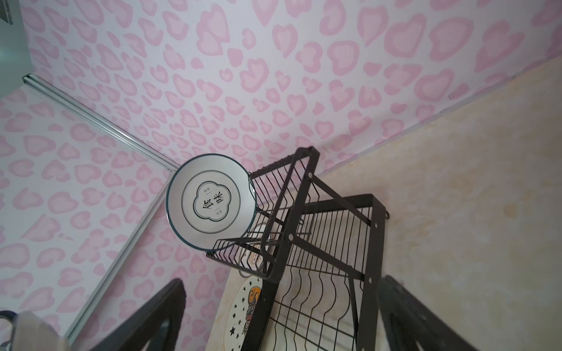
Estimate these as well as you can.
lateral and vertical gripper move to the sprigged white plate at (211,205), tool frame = Left 15 centimetres; down 17 centimetres.
